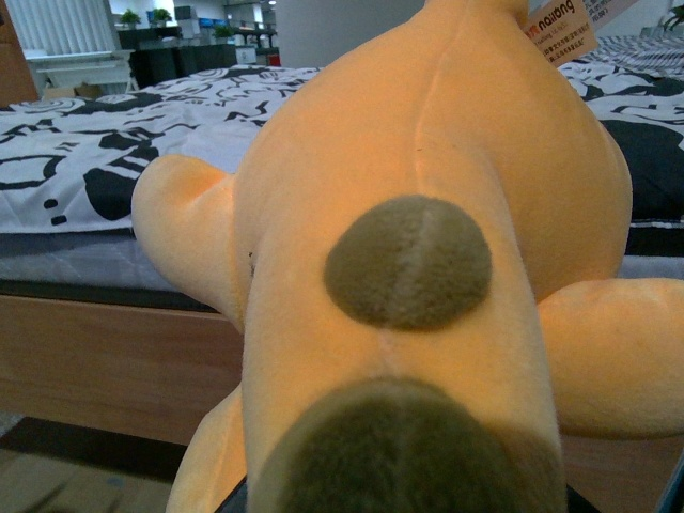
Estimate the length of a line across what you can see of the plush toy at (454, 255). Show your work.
True size: about 14.4 cm
Edge pixels: (152, 259), (622, 254)
Size in the image = sqrt((622 - 152)^2 + (259 - 254)^2) = 470 px
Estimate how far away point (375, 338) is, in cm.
6.8
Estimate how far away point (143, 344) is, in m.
0.405
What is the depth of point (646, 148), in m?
0.304
